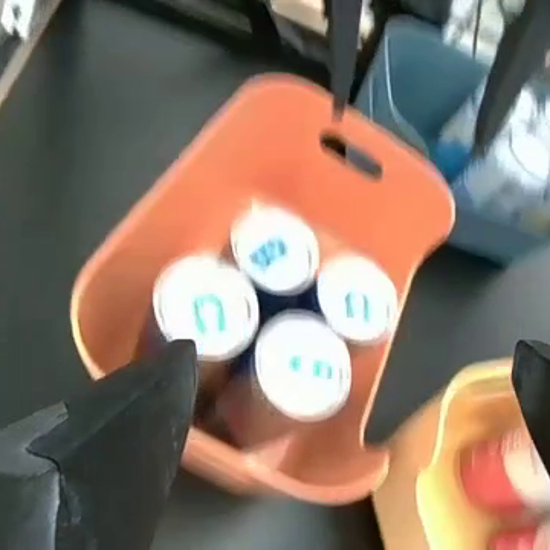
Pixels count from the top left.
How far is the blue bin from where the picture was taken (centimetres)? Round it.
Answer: 54
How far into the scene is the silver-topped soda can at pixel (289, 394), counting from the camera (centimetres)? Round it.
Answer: 24
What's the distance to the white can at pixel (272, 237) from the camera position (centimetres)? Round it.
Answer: 28
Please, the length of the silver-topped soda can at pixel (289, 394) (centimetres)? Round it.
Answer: 7
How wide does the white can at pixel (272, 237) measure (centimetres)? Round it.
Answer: 5
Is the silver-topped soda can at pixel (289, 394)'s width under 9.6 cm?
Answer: Yes.
